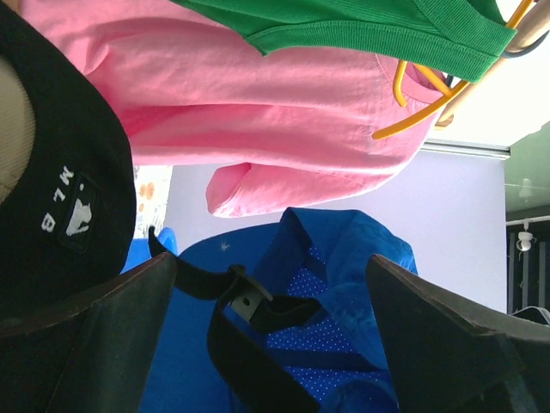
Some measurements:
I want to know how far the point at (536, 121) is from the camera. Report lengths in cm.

81.9 cm.

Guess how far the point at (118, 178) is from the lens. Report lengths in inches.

6.6 in.

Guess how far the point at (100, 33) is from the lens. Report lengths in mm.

355 mm.

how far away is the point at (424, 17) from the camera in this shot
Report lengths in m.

0.247 m.

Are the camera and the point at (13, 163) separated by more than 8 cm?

Yes.

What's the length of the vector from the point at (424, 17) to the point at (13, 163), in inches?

10.8 in.

